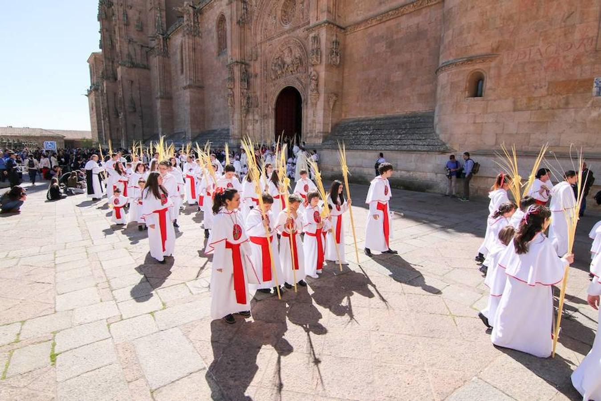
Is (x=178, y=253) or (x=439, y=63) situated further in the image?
(x=439, y=63)

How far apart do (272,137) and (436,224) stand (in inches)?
549

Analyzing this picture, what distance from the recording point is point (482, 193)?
10.5 m

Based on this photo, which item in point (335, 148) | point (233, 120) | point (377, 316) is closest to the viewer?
point (377, 316)

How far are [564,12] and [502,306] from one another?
971cm

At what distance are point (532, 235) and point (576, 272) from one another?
320 cm

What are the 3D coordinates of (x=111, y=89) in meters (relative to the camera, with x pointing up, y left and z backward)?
(12.85, 21.81, -35.31)

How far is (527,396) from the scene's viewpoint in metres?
2.50

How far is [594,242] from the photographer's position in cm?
346

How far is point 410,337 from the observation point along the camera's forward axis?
3264mm

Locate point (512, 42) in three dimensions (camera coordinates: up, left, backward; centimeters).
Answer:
(484, -647, -933)

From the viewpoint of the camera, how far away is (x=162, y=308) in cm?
387

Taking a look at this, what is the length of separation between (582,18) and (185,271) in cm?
1164

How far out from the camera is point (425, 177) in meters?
11.8

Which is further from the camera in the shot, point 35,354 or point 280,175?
point 280,175

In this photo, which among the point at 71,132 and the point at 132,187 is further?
the point at 71,132

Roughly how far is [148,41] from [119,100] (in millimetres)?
7209

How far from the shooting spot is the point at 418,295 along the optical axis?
418 cm

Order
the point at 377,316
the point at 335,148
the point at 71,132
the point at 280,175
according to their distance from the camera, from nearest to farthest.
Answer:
the point at 377,316 < the point at 280,175 < the point at 335,148 < the point at 71,132

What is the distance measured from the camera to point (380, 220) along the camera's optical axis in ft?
18.6

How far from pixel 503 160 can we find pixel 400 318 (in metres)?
7.32

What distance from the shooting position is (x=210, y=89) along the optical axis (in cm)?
2567

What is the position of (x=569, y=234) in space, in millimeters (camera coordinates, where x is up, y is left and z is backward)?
(-304, -2431, -2762)
